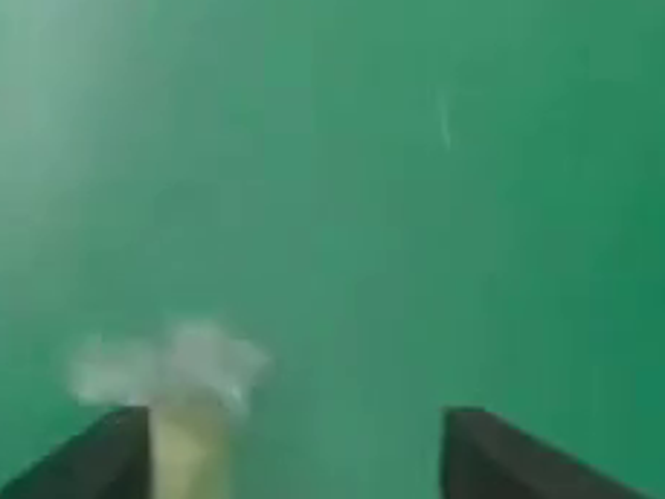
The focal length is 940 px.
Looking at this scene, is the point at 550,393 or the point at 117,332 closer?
the point at 117,332

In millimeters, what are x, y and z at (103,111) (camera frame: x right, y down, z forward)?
(-41, -24, 164)

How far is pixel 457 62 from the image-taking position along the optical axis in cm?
19.4

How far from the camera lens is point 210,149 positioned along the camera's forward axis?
17.1cm

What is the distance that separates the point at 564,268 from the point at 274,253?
0.206 feet

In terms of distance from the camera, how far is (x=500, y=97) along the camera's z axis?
19.7 cm

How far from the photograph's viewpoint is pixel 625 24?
0.695ft

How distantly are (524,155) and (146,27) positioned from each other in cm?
8.0

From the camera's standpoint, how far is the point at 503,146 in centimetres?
19.6

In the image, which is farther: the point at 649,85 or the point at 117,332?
the point at 649,85

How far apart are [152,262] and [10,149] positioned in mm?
31

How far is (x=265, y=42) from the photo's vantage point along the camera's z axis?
0.584 ft

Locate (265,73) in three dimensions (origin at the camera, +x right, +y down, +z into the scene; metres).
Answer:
(-0.013, -0.033, 0.177)

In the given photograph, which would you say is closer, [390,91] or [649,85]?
[390,91]

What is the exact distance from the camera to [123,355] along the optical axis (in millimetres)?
160

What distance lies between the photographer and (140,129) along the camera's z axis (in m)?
0.166

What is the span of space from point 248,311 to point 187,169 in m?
0.028

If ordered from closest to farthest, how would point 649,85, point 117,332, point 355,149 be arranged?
point 117,332
point 355,149
point 649,85

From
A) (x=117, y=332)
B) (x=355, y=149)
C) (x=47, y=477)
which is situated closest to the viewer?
(x=47, y=477)

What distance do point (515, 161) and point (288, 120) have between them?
0.049 meters

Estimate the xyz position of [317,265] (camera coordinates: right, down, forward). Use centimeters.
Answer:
(-0.3, 0.3, 17.7)

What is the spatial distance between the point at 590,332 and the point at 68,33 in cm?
11.9

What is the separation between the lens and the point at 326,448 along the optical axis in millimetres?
173
